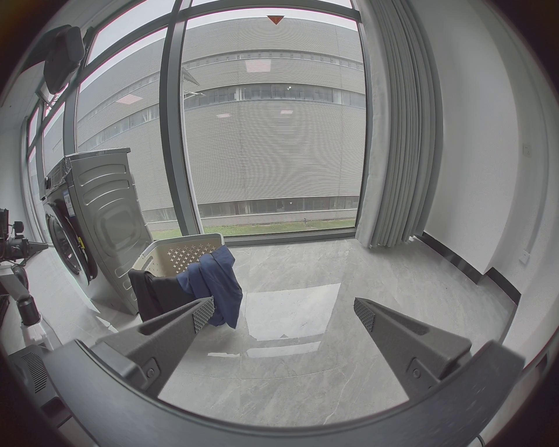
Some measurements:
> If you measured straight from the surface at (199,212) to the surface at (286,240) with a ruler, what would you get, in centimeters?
74.8 cm
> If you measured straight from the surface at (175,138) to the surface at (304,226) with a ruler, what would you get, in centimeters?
120.6 cm
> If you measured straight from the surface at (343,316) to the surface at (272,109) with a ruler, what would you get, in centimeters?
130.4 cm
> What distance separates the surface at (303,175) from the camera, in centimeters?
111.5 cm
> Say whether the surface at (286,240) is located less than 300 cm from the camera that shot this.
Yep
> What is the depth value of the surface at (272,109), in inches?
35.3 in
